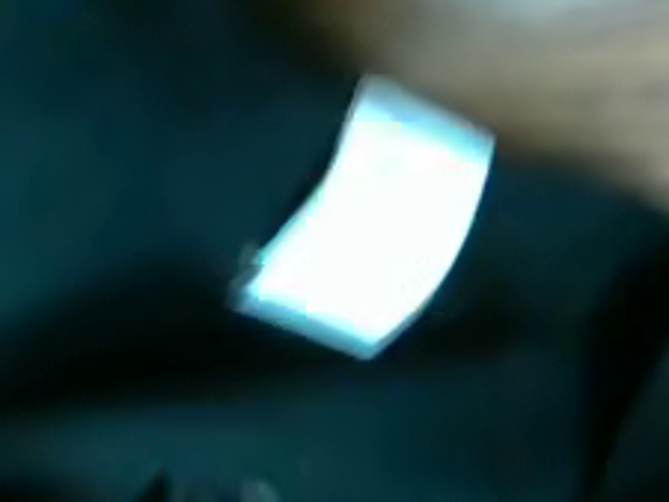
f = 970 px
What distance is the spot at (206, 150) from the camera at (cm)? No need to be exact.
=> approx. 18 centimetres
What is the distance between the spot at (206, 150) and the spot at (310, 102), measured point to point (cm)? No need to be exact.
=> approx. 2 centimetres
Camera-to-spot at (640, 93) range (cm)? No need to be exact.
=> approx. 18 centimetres
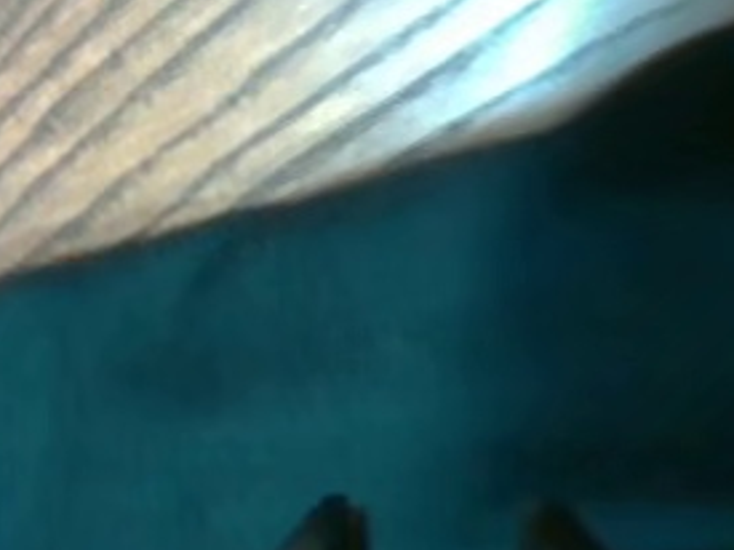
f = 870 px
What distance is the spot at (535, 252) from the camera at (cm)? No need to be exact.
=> approx. 16 centimetres
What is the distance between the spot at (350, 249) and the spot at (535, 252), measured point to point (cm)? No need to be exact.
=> approx. 4 centimetres
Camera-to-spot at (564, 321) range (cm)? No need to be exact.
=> approx. 16 centimetres
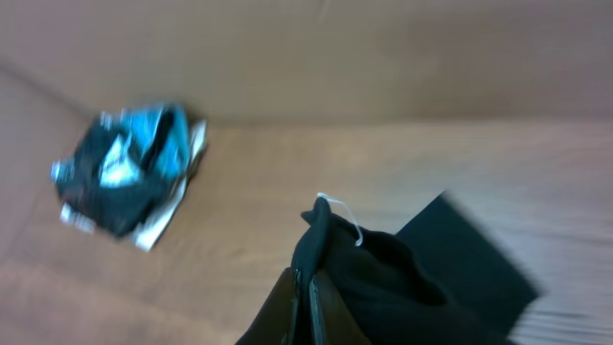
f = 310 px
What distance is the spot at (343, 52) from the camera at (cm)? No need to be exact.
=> approx. 40 centimetres
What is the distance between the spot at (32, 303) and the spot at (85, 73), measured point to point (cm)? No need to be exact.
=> approx. 50 centimetres
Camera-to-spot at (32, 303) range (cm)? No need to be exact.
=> approx. 65 centimetres
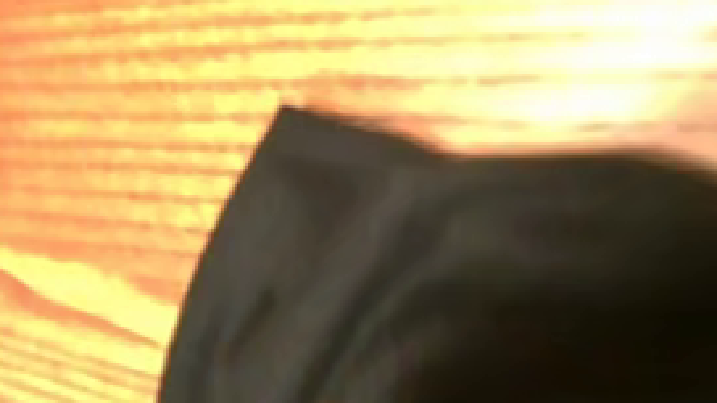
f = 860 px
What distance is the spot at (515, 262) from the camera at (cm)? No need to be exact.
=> approx. 18 centimetres
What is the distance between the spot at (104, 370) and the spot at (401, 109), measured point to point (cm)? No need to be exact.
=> approx. 11 centimetres
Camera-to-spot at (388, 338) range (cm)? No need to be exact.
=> approx. 19 centimetres
